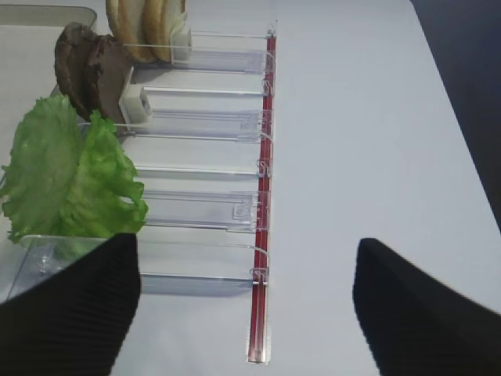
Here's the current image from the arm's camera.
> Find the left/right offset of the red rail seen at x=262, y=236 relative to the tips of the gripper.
10 millimetres to the right
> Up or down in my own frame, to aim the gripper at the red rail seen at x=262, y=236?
down
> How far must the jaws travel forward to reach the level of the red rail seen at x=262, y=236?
167 millimetres
